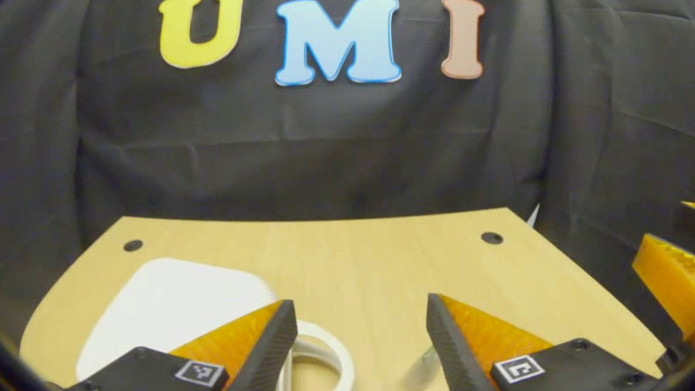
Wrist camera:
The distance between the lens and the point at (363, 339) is 12.9 inches.
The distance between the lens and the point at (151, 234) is 20.4 inches.
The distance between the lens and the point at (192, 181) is 33.0 inches.
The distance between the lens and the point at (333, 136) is 33.1 inches.
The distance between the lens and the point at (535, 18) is 23.4 inches.
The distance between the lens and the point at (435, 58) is 30.1 inches.
